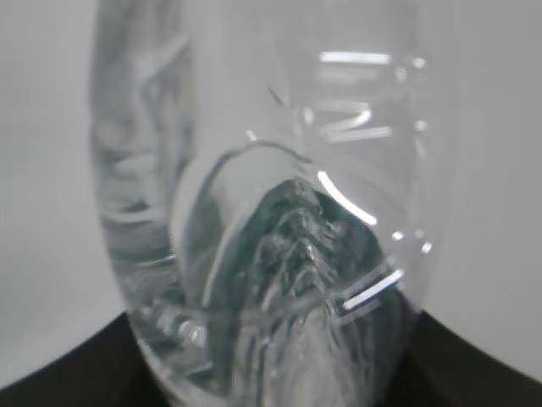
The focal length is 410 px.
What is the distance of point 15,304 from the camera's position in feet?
0.75

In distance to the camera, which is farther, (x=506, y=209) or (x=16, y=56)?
(x=506, y=209)

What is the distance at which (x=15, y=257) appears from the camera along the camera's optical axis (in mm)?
230

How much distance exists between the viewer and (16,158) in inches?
9.26

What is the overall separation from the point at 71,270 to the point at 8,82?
4.61 inches

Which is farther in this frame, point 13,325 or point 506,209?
point 506,209

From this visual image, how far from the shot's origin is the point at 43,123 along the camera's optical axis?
0.25 m

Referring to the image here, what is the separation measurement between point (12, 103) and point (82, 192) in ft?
0.23

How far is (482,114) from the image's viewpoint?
35.3 centimetres

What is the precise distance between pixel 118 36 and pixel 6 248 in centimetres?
15.2

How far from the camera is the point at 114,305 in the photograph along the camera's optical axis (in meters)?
0.30

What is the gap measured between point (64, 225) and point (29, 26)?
121 mm

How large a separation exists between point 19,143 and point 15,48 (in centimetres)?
5.4

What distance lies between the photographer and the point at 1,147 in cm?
22.7

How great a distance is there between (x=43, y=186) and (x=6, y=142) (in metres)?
0.03

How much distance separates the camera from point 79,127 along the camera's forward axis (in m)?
0.28

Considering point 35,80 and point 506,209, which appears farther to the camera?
point 506,209

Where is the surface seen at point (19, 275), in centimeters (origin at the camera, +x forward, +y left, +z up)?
(23.2, 14.0, -4.8)

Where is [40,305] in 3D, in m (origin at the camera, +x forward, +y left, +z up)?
(0.243, 0.135, -0.068)

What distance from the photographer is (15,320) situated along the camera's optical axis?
0.749ft

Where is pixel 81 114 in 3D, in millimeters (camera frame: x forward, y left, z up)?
(282, 129, 50)
